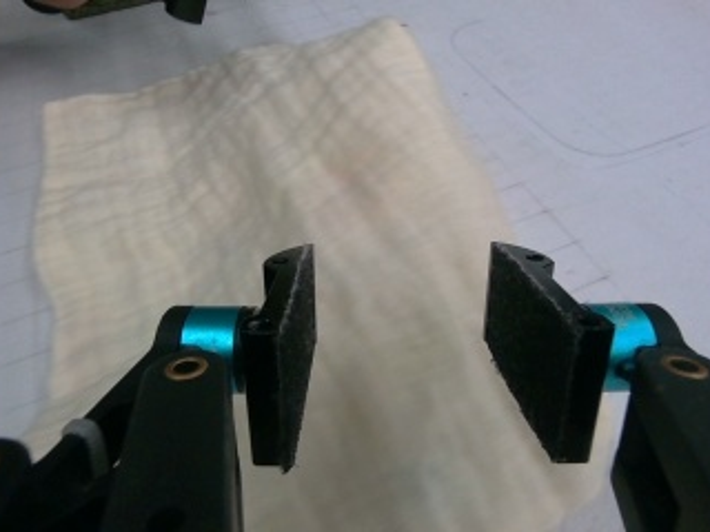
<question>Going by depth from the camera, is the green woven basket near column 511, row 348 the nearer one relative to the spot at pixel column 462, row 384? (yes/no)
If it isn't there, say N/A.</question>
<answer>N/A</answer>
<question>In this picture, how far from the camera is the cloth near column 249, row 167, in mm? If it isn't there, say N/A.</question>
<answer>Roughly 240 mm from the viewpoint.</answer>
